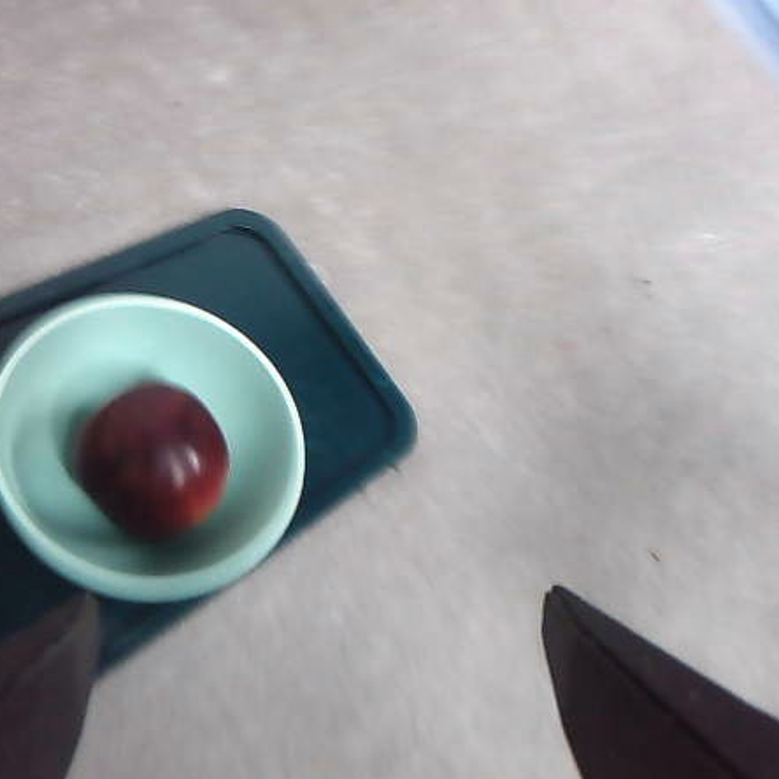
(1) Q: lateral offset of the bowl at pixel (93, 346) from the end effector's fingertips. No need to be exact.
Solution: About 0.10 m left, I think.
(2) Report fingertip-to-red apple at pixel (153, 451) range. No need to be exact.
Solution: About 0.19 m straight-line.
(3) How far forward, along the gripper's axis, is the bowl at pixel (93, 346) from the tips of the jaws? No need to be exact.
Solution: About 0.22 m, forward only.
